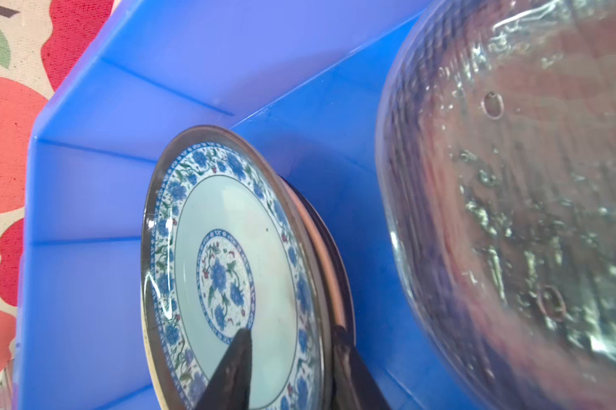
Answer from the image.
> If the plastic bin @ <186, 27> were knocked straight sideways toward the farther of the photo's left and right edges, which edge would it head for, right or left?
Right.
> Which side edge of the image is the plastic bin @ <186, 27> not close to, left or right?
Right.
